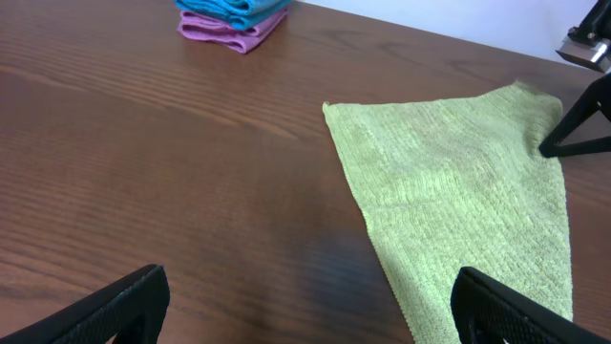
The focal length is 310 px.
Determine the lateral and vertical displacement of the end effector required to align it with the purple cloth at [200, 28] in the end effector's frame. Answer in a sentence.
=> For the TCP to aim directly at the purple cloth at [200, 28], the required in-plane correction is 0.141 meters left and 0.064 meters up.
How deep is the purple cloth at [200, 28] relative to the fingertips, in the gripper's pointing direction? Answer in a sentence.
=> The fingertips would draw level with the purple cloth at [200, 28] after a forward move of 0.377 meters.
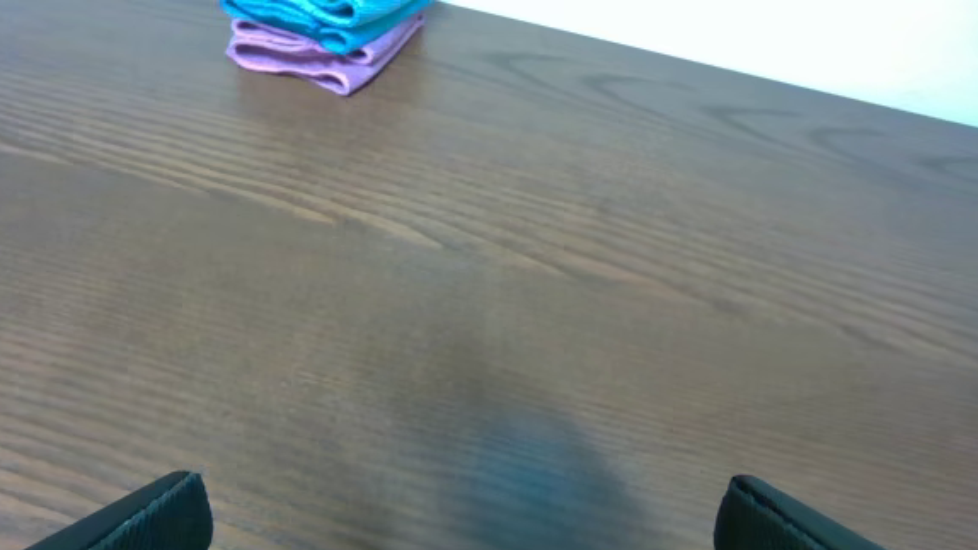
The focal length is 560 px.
Determine the lateral and vertical displacement of the end effector required to align it with the purple cloth at [268, 50] in the end effector's frame. Answer in a sentence.
=> For the TCP to aim directly at the purple cloth at [268, 50], the required in-plane correction is 0.141 meters left and 0.064 meters up.
How deep is the purple cloth at [268, 50] relative to the fingertips, in the gripper's pointing direction? Answer in a sentence.
=> The fingertips would draw level with the purple cloth at [268, 50] after a forward move of 0.378 meters.
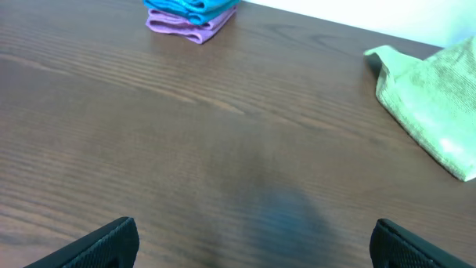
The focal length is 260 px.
Determine the lateral and vertical displacement of the end effector required to align it with the purple cloth at [164, 23] in the end effector's frame. Answer in a sentence.
=> For the TCP to aim directly at the purple cloth at [164, 23], the required in-plane correction is 0.142 meters left and 0.064 meters up.
How deep is the purple cloth at [164, 23] relative to the fingertips, in the gripper's pointing direction? Answer in a sentence.
=> The fingertips would draw level with the purple cloth at [164, 23] after a forward move of 0.378 meters.
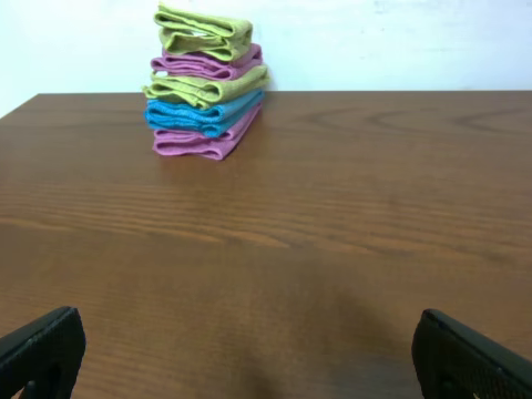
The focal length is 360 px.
Determine the lateral and vertical displacement of the end effector required to align it with the purple cloth at [194, 64] in the end effector's frame. Answer in a sentence.
=> For the TCP to aim directly at the purple cloth at [194, 64], the required in-plane correction is 0.063 meters left and 0.027 meters up.
How deep is the green fabric at [202, 92] relative to the fingertips, in the gripper's pointing direction? Answer in a sentence.
=> The fingertips would draw level with the green fabric at [202, 92] after a forward move of 0.369 meters.
